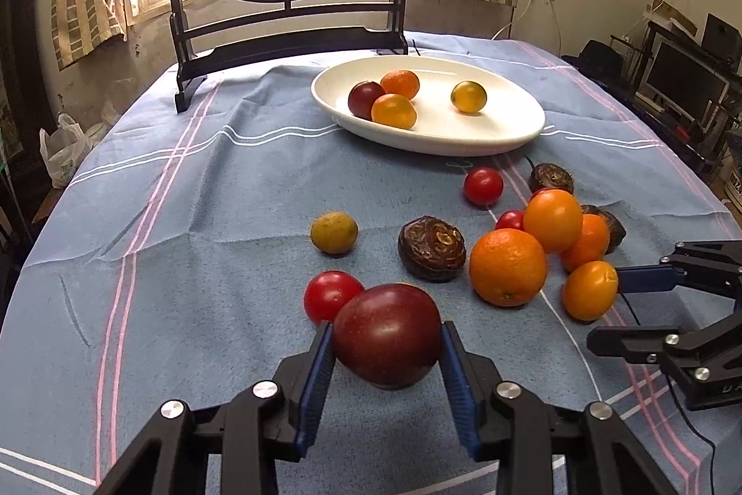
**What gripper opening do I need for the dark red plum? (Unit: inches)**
I'd estimate 1.5 in.

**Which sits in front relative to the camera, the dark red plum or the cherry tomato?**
Pretty sure it's the dark red plum.

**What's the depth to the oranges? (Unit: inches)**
The oranges sits about 6.4 in away.

